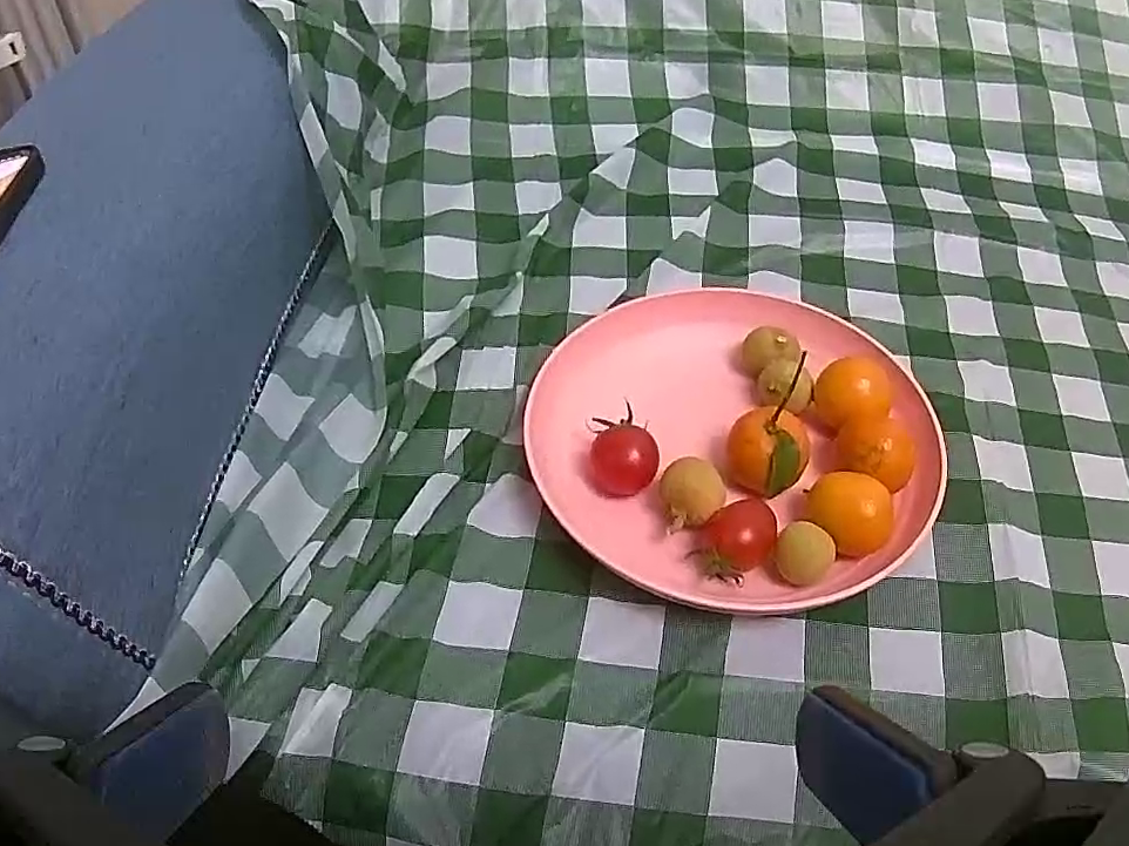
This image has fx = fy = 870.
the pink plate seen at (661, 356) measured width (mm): 197
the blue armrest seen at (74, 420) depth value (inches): 11.3
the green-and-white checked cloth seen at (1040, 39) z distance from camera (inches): 20.8
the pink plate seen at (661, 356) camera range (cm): 44.4
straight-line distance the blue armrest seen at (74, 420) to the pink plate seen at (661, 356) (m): 0.285
